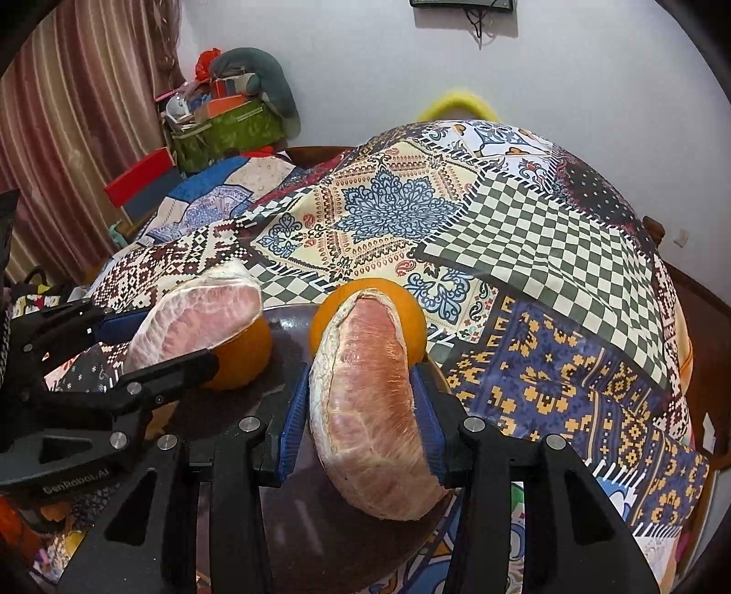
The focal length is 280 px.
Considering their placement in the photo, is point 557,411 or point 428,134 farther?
point 428,134

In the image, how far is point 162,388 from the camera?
9.8 cm

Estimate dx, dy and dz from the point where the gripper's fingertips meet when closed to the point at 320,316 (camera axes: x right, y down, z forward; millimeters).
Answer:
(-21, -29, 23)

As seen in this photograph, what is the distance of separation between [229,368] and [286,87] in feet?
5.035

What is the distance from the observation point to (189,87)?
43.60 inches

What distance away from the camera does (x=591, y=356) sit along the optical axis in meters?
0.154

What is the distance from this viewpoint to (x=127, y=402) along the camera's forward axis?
0.255ft

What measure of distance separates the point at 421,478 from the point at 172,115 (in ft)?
6.329

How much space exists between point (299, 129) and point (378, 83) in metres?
0.577

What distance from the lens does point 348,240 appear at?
0.883 ft

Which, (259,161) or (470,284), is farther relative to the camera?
(259,161)

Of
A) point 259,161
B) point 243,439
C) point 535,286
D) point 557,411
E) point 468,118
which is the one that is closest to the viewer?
point 243,439

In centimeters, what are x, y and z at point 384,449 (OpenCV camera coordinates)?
(0.9, 5.1, 8.9)

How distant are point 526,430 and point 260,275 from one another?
25.4 centimetres

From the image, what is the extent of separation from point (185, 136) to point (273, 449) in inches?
66.62

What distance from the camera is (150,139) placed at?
1.102m

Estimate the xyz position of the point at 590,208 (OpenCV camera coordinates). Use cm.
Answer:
(30.0, -12.2, 25.6)

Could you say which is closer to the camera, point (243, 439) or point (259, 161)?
point (243, 439)

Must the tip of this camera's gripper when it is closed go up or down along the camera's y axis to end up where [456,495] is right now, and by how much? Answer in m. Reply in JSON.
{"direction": "down", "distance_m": 0.057}

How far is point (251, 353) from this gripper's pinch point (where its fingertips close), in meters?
0.068

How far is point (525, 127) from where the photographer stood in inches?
32.96

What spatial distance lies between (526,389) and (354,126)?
1.437m

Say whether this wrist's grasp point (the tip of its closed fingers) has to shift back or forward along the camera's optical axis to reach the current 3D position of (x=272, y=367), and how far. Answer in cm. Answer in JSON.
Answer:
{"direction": "forward", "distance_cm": 4.8}

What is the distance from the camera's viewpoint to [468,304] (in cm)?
19.8

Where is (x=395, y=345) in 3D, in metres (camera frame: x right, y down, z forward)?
(0.016, 0.018, 0.115)

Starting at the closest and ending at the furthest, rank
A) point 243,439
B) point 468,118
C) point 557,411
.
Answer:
point 243,439 → point 557,411 → point 468,118

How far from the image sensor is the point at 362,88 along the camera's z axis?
1.039 meters
